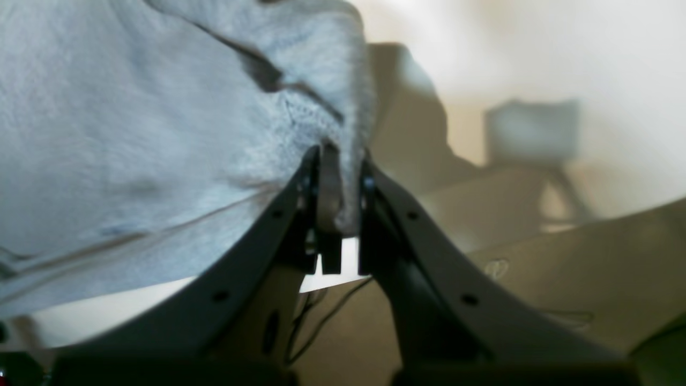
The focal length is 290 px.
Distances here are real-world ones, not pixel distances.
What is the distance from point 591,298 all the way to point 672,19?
46.06 inches

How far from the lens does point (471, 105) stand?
174mm

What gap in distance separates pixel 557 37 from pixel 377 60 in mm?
95

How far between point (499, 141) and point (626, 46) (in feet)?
0.236

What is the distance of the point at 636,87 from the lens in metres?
0.150

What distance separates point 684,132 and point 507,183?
8.7 cm

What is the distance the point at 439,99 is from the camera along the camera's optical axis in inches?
6.96

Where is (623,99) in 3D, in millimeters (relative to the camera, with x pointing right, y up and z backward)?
(148, 50, -153)

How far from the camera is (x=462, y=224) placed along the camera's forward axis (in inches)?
7.94

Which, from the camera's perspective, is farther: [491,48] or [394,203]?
[491,48]

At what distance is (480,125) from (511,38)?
0.155 ft

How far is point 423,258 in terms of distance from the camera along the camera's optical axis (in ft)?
0.222

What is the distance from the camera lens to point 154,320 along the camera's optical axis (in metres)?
0.052

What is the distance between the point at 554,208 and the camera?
18.2 cm

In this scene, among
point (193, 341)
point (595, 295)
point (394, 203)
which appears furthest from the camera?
point (595, 295)

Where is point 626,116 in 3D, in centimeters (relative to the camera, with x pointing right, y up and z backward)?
(15.2, 4.2, -15.6)

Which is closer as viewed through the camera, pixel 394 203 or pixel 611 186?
pixel 394 203

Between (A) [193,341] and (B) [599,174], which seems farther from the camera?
(B) [599,174]

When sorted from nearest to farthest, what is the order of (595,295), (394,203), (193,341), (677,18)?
(193,341) < (394,203) < (677,18) < (595,295)

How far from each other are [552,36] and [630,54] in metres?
0.038

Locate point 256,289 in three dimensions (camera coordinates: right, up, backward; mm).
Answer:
(-18, -20, -61)

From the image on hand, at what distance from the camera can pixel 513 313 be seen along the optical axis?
55 millimetres

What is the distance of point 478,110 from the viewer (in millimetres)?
173
